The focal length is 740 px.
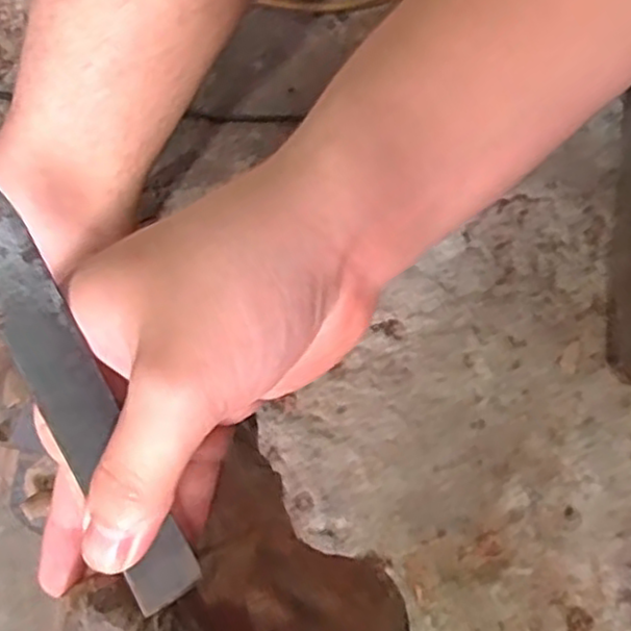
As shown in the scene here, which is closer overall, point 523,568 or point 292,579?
point 292,579

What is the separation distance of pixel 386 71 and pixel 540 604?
1.327ft

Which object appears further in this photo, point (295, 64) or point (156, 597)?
point (295, 64)

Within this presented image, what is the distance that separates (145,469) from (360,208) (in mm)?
89

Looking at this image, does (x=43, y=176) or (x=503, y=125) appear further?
(x=43, y=176)

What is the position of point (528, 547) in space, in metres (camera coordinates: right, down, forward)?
(0.140, 0.155, 0.504)

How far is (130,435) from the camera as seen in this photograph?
0.181 metres

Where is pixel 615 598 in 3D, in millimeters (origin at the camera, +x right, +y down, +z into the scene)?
(195, 185, 501)

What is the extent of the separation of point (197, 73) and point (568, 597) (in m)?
0.405

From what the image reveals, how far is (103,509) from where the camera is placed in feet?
0.630

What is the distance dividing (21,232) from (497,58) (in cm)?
14.8

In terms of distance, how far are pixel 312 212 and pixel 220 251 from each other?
2.7 centimetres

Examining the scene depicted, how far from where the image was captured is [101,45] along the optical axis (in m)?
0.368

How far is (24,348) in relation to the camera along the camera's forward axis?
19.7 cm

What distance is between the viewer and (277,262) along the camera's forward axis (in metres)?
0.185

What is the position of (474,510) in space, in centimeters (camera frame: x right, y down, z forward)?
(10.6, 13.2, 50.7)

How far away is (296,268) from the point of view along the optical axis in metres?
0.187

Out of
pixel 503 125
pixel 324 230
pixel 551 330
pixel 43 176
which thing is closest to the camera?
pixel 324 230

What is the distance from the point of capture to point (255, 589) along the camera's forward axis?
0.780ft

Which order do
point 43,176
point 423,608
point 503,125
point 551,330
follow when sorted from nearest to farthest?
point 503,125 → point 43,176 → point 423,608 → point 551,330

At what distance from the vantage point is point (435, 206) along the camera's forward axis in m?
0.223

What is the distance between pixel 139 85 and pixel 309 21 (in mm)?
250

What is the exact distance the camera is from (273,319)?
184 mm
